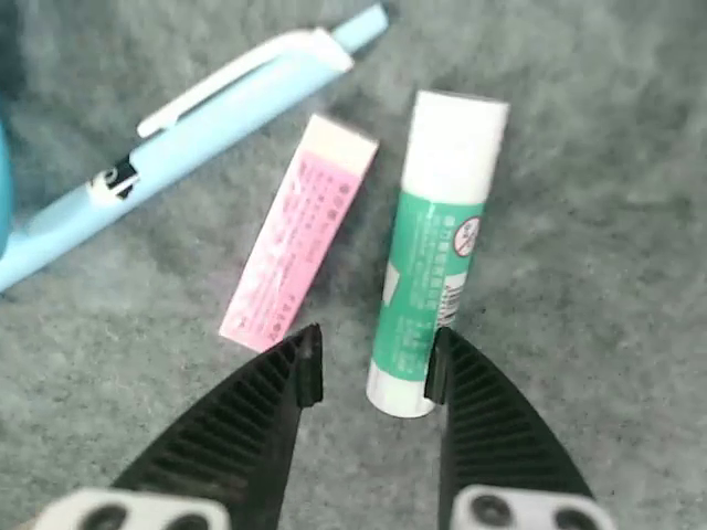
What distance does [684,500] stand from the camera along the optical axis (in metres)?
0.17

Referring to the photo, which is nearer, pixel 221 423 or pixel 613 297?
pixel 221 423

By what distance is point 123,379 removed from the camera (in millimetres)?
150

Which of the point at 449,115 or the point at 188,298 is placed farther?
the point at 188,298

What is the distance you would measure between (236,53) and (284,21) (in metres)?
0.01

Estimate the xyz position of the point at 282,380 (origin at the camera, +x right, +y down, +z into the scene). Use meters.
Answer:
(-0.018, 0.025, 0.106)

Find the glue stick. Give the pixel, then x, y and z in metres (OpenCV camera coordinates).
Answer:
[436, 244], at (0.017, -0.005, 0.115)

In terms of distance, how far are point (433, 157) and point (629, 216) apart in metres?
0.06

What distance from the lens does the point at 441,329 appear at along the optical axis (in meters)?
0.12

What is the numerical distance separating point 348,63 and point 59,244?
83 millimetres

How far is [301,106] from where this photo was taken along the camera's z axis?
0.381 feet

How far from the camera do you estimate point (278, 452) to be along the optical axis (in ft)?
0.33

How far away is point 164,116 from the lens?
0.360ft

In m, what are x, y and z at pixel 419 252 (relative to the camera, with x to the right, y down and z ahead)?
(0.013, -0.003, 0.117)

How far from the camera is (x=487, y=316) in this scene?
138 millimetres

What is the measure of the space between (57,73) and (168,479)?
0.09 m

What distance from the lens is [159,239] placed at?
130 mm

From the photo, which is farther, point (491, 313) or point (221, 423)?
point (491, 313)
